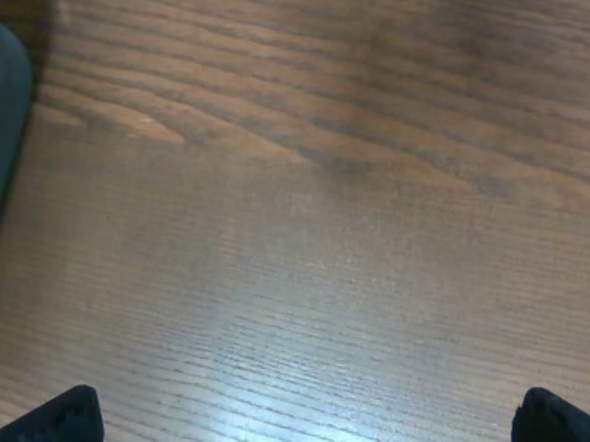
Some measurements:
How far does the camera sit from pixel (158, 423)? Give it in inches. No need to be exact. Return JSON.
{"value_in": 11}
Has pixel (440, 129) got more than 7 inches of space between it and the camera? Return JSON.
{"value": true}
Depth reading at pixel (525, 374)? Give it in inches. No need to be exact. Return JSON.
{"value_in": 10}
In this picture, how far from the camera is pixel (242, 183)? Give it in inches. No need to be exact. Return JSON.
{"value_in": 11}
Give the depth of pixel (508, 29) relative to the camera. Give it in inches. No need to be exact. Return JSON.
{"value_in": 10}
What is the direct line distance between pixel (525, 374) and pixel (493, 293)? Give it in inches. No need to be exact. Return JSON.
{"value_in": 2}
